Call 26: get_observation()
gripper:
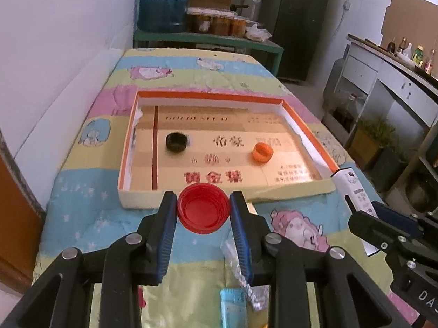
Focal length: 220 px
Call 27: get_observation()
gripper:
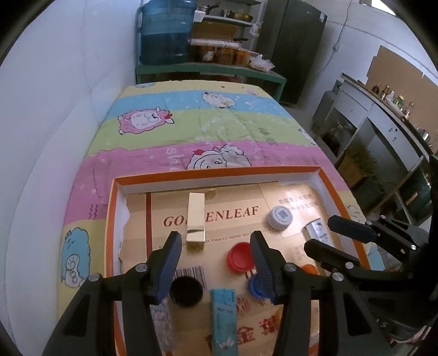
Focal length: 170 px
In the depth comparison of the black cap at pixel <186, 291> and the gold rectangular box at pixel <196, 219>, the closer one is the black cap.
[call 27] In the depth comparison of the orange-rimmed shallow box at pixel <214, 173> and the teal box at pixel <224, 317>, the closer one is the teal box.
